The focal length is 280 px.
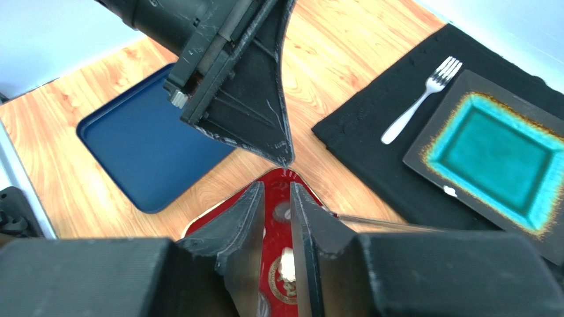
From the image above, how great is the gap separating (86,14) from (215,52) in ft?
1.413

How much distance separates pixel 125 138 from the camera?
40.2 cm

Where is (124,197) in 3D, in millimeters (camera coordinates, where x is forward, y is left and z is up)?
(366, 199, -52)

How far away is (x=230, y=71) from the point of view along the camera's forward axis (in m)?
0.168

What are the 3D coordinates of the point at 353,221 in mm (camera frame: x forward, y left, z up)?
(362, -95, -81)

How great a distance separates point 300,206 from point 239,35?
0.101 meters

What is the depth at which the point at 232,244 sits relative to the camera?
72mm

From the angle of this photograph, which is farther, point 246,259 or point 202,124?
point 202,124

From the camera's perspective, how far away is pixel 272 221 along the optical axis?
0.356 meters

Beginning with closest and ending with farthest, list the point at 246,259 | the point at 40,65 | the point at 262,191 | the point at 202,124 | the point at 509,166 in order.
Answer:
the point at 246,259 < the point at 262,191 < the point at 202,124 < the point at 509,166 < the point at 40,65

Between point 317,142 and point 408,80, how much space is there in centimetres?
18.8

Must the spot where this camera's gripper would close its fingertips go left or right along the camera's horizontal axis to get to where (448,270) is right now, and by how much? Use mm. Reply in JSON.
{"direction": "right", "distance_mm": 19}

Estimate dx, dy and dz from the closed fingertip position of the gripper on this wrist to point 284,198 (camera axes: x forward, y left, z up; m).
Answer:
(0.220, -0.008, -0.036)

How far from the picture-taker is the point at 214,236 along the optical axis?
0.261ft

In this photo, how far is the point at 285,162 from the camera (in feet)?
0.681

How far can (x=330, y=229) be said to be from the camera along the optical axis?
3.32 inches

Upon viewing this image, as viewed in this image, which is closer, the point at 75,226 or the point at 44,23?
the point at 75,226

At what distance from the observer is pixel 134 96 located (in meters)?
0.434

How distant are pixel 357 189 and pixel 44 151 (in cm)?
43.3

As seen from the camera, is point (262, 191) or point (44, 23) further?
point (44, 23)

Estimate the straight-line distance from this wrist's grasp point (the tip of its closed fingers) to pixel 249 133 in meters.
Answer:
0.057

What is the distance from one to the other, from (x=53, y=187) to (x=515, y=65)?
73.0 centimetres

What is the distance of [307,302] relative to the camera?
0.227 feet

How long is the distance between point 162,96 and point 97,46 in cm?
17.0

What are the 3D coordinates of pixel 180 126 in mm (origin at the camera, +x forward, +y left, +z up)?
(413, 142, 46)

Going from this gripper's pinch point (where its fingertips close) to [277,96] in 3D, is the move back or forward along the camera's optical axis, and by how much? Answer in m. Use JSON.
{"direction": "forward", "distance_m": 0.035}

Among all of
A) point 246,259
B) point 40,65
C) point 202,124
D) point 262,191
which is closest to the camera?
point 246,259
